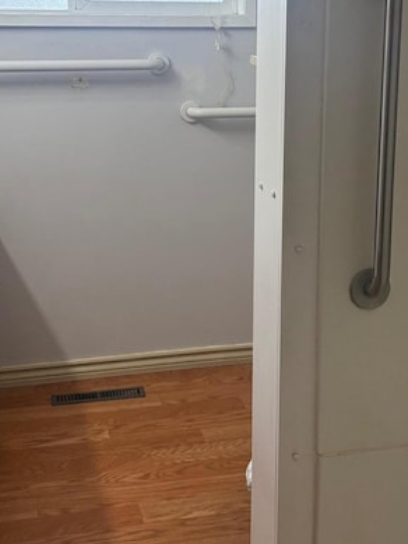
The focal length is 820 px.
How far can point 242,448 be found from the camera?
2.58 m

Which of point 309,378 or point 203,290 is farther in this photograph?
point 203,290

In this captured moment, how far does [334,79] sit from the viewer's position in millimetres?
1405

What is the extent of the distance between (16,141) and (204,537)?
1.42m

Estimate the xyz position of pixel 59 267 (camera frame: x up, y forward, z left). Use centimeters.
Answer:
(2, 294, 51)

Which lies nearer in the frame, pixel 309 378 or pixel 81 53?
pixel 309 378

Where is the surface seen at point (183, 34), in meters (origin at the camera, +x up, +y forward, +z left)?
(0.83, 2.81, 0.07)

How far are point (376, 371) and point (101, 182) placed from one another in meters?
1.57

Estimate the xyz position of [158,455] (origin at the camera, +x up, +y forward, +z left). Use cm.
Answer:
(-54, 255, 13)

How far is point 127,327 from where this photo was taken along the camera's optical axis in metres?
3.06

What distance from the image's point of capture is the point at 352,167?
1.46m

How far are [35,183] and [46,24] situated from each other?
0.54 meters

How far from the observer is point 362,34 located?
1.39 meters

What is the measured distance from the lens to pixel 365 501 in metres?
1.65

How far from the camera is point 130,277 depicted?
301cm

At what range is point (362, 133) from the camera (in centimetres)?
144

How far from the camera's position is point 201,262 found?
3.06m

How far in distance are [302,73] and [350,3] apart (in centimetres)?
14

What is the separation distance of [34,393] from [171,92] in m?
1.15

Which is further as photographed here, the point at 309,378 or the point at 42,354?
the point at 42,354

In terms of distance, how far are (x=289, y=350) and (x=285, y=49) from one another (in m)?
0.55
